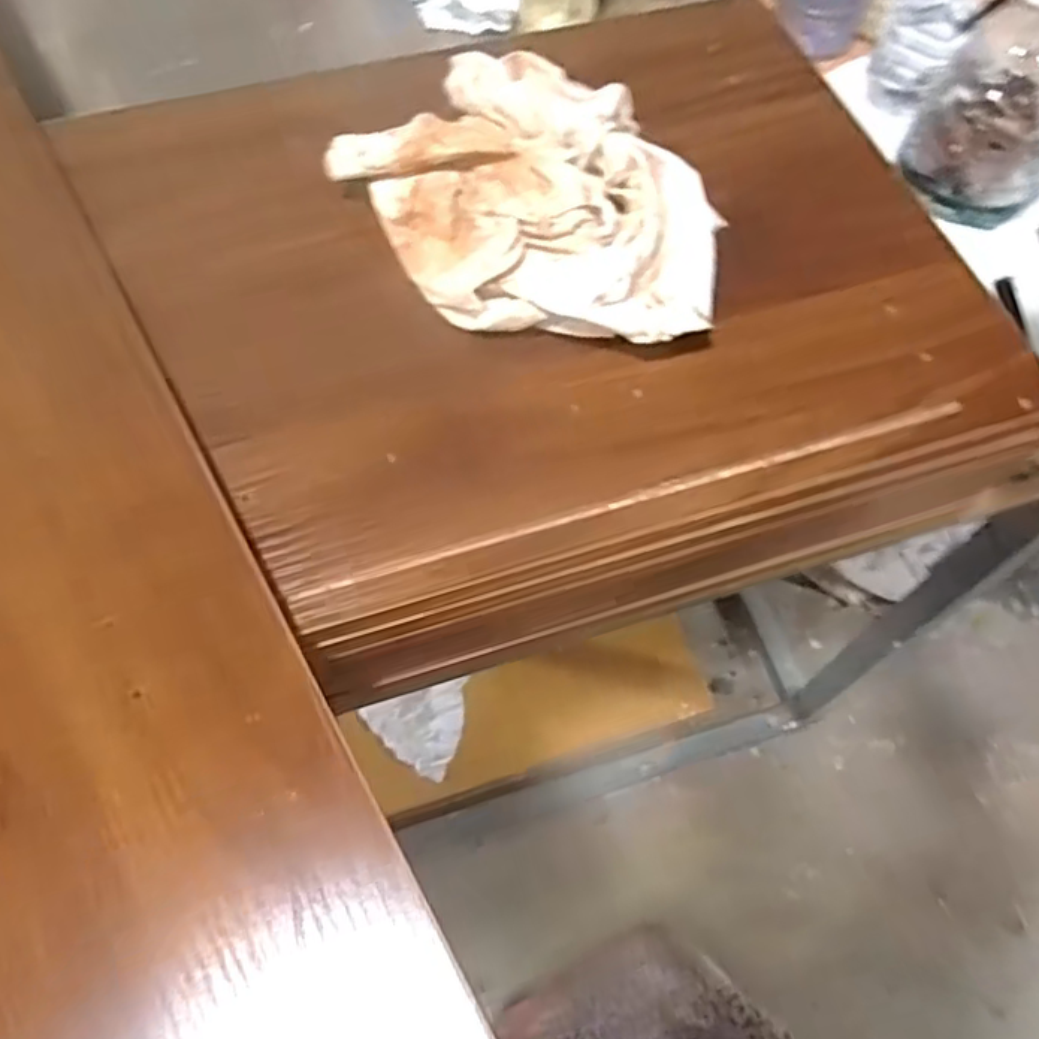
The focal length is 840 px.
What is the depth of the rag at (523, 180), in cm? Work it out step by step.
Edges: (326, 177), (701, 177)
True size ≈ 19.3 cm
Size in pixels = 701 − 326 = 375 px
Distance = focal length × true size / size in pixels = 840 × 19.3 / 375 = 43.2 cm
